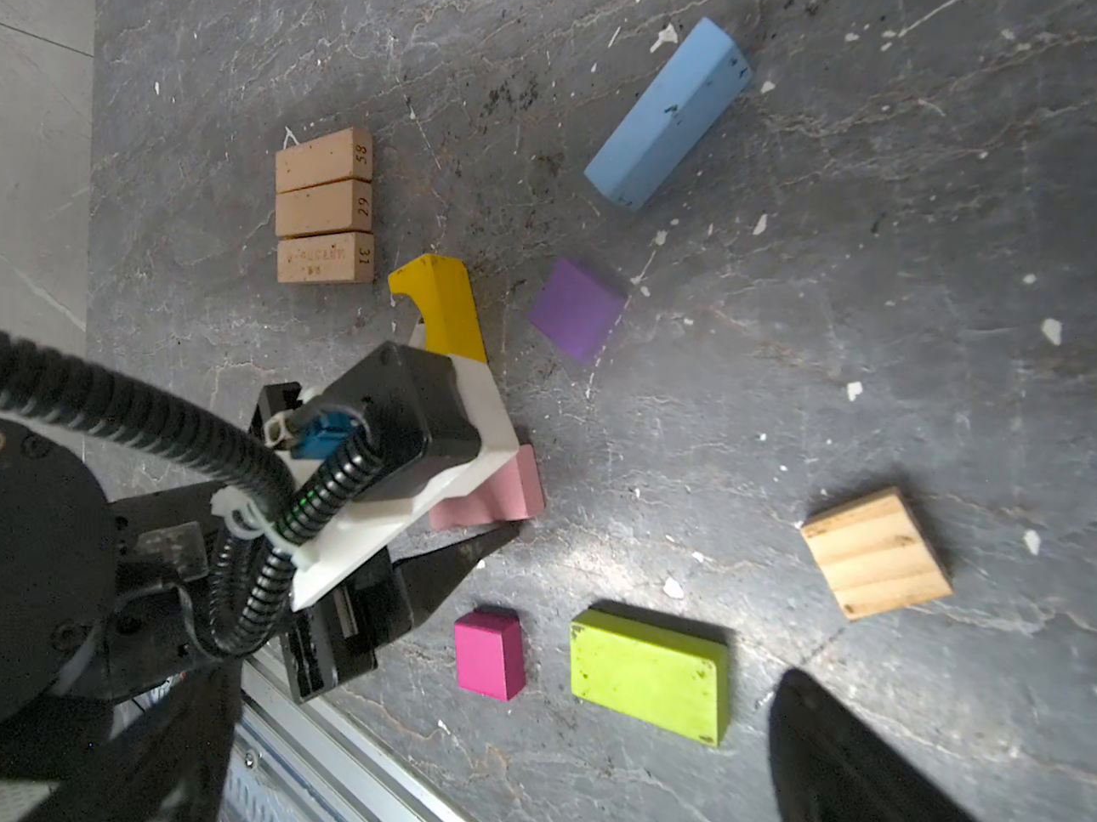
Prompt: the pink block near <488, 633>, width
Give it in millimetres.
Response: 32 millimetres.

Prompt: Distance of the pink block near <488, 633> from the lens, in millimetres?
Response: 264 millimetres.

